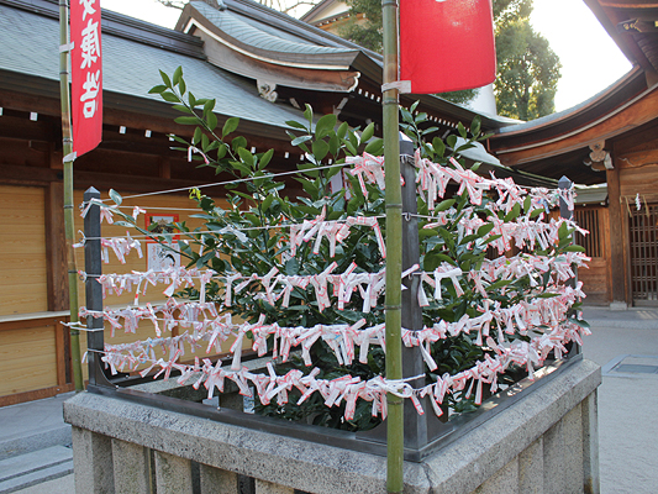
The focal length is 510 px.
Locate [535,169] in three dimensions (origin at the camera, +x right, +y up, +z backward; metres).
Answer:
(4.52, 1.69, -11.19)

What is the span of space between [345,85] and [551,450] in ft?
17.6

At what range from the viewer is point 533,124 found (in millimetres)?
9634

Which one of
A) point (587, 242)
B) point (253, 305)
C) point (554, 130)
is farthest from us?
point (587, 242)

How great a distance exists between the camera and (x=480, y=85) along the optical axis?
4.25 ft

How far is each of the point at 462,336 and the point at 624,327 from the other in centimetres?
797

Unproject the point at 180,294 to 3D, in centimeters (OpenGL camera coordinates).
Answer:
(-60, -19, -208)

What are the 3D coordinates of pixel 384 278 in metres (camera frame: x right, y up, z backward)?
(0.14, -0.08, -1.32)

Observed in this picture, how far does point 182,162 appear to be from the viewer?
587 centimetres

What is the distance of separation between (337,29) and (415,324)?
58.9 feet

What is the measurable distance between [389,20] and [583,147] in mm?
9458

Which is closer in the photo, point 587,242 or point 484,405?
point 484,405

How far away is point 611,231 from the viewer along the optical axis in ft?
31.8

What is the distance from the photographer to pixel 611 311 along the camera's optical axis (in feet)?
31.8

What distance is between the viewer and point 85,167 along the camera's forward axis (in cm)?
506

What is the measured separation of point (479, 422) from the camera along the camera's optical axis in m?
1.61

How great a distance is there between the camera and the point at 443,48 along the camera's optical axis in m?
1.26

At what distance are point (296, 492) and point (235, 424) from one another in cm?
36

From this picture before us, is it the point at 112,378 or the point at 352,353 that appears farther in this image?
the point at 112,378

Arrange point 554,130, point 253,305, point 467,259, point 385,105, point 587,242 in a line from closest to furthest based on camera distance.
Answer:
point 385,105 < point 467,259 < point 253,305 < point 554,130 < point 587,242

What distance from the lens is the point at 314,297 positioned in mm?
1801

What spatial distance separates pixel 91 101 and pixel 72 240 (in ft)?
2.21

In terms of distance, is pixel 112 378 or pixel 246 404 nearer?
pixel 112 378
